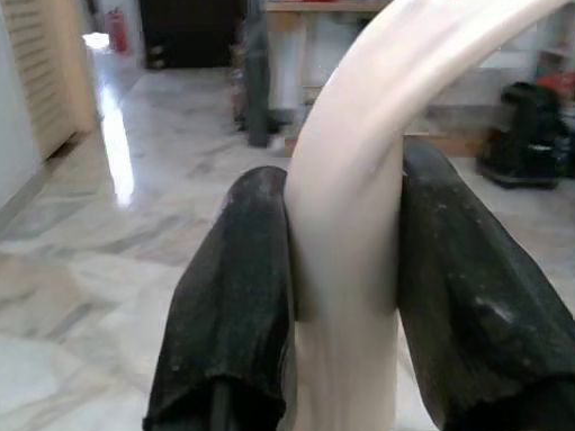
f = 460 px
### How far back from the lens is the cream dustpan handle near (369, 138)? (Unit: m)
0.065

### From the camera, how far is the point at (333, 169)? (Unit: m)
0.068

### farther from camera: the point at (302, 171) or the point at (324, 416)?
point at (324, 416)

